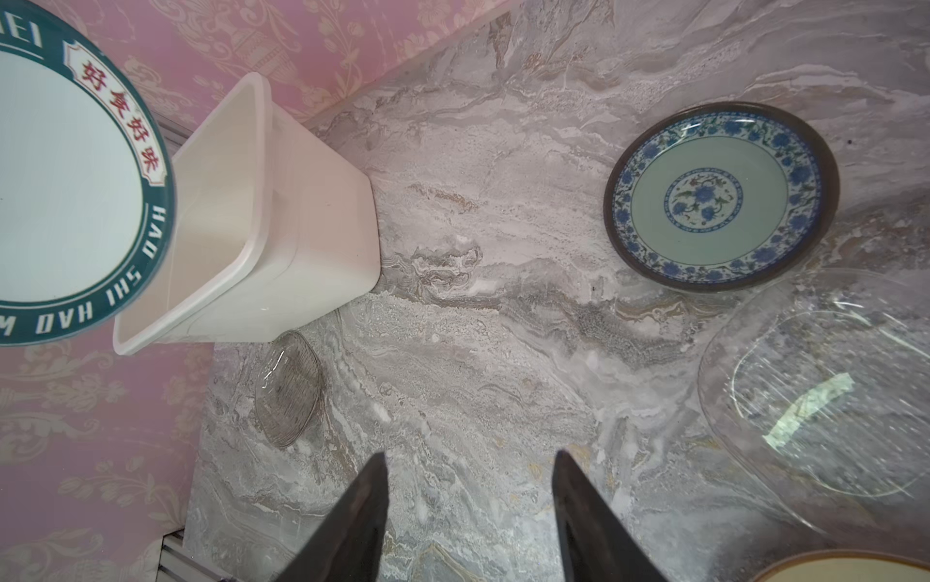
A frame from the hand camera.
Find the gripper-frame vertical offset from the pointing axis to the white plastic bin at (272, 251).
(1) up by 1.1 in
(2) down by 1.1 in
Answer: 2
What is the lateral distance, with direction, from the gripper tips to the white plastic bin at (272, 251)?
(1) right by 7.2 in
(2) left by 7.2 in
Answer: 2
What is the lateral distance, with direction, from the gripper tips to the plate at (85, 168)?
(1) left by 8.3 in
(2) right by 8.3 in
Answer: 1
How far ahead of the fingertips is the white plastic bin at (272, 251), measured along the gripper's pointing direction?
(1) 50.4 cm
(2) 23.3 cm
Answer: 2
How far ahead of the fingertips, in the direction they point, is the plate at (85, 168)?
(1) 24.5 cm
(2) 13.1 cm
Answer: 2
